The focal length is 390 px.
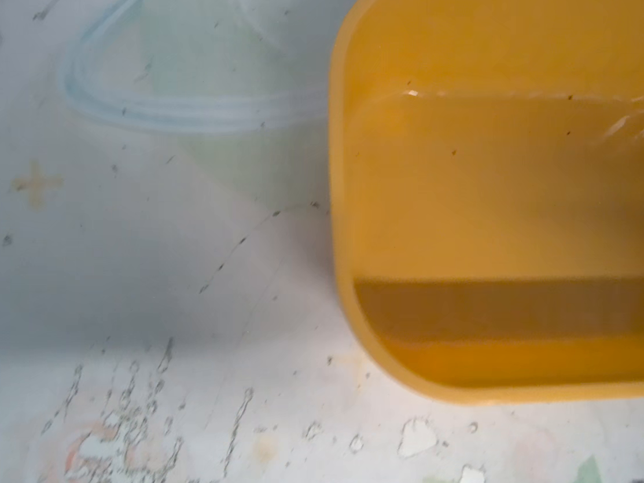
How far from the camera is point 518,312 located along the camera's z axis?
208mm

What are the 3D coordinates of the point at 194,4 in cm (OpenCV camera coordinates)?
(-7.0, -12.1, 22.8)

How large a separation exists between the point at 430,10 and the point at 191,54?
0.128 m

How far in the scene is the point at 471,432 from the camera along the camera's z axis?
197 mm

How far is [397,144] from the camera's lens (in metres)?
0.218

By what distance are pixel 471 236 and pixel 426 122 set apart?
0.065 m

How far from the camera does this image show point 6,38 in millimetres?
217

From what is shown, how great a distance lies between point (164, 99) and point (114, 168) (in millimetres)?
43

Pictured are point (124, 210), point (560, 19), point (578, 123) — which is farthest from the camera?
point (578, 123)

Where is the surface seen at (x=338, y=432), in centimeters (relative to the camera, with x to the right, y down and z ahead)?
(0.9, 9.3, 19.3)

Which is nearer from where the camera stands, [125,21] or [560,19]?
[560,19]

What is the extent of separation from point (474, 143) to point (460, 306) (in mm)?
86

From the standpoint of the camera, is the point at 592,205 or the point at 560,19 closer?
the point at 560,19

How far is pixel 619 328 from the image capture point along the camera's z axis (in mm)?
211

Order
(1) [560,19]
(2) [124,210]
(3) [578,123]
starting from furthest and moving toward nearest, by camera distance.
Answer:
(3) [578,123]
(2) [124,210]
(1) [560,19]

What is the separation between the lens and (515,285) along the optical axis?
210 mm

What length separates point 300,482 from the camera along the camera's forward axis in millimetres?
188

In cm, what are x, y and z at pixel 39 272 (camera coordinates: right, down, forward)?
(-14.1, 1.5, 19.8)

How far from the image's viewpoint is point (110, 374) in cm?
19.2

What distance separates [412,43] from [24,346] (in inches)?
9.17

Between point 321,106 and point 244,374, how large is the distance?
0.465ft

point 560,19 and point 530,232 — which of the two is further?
point 530,232

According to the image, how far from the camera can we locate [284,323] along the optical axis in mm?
201
